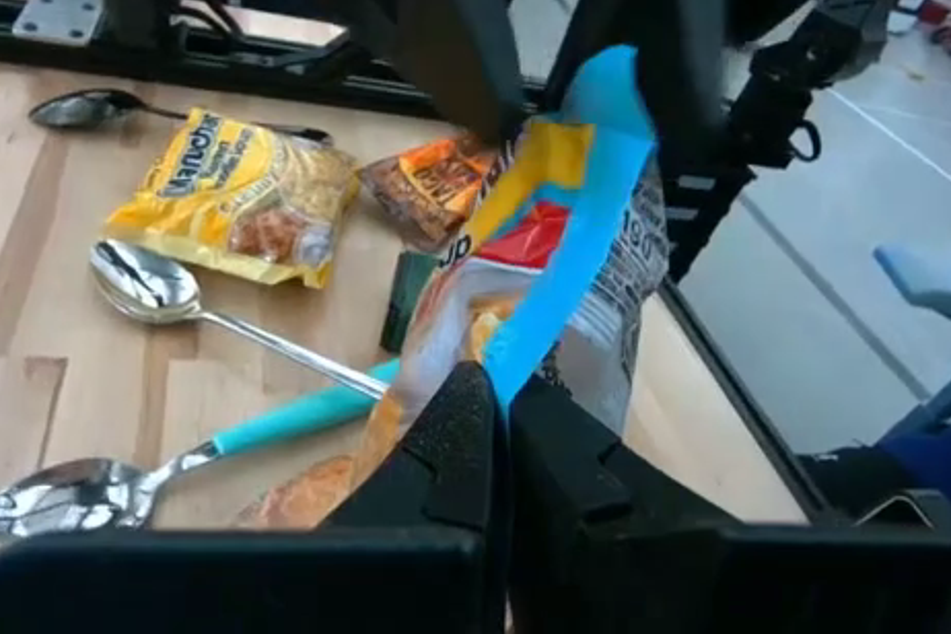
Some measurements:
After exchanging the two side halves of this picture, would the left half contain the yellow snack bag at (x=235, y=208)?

no

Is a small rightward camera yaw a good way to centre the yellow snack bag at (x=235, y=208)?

no

